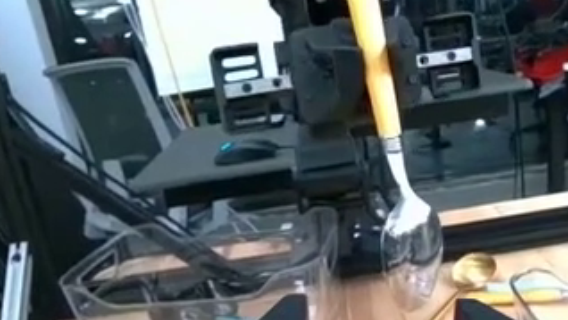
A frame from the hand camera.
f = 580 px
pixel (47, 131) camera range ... 28 inches
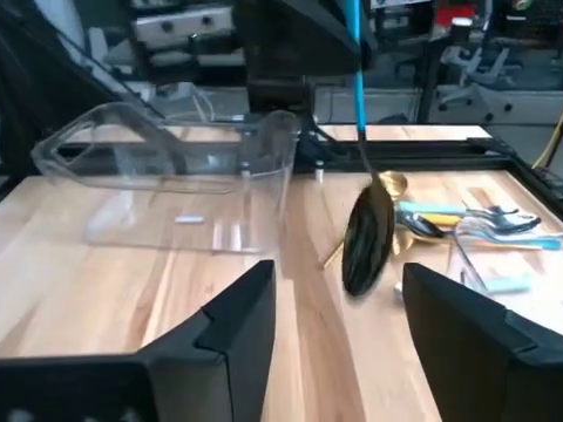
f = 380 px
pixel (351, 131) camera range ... 27 inches
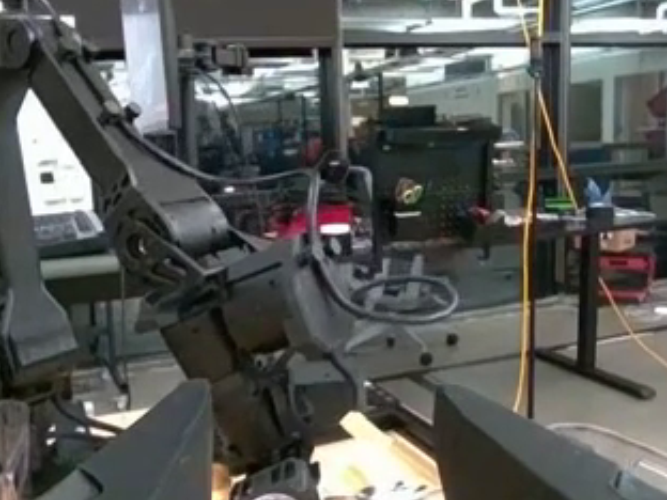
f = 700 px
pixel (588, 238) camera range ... 126 inches
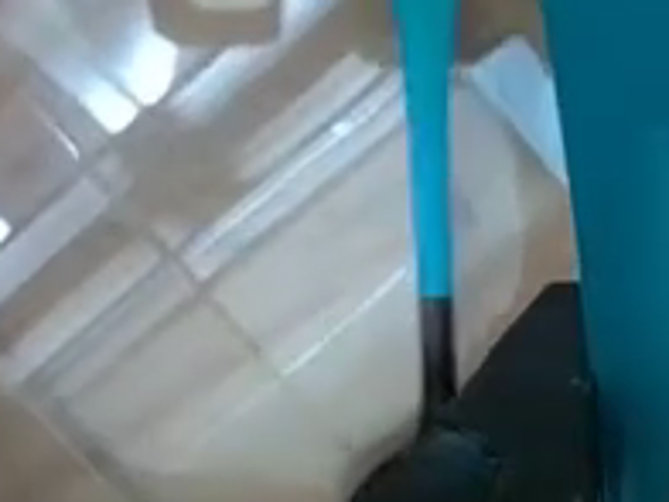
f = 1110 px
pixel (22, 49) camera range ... 7 inches
